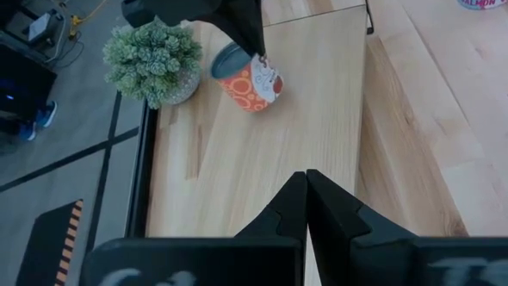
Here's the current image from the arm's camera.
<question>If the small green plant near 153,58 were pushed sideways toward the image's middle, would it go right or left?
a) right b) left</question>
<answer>a</answer>
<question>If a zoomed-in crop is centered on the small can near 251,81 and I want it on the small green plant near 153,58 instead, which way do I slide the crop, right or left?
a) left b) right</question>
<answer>a</answer>
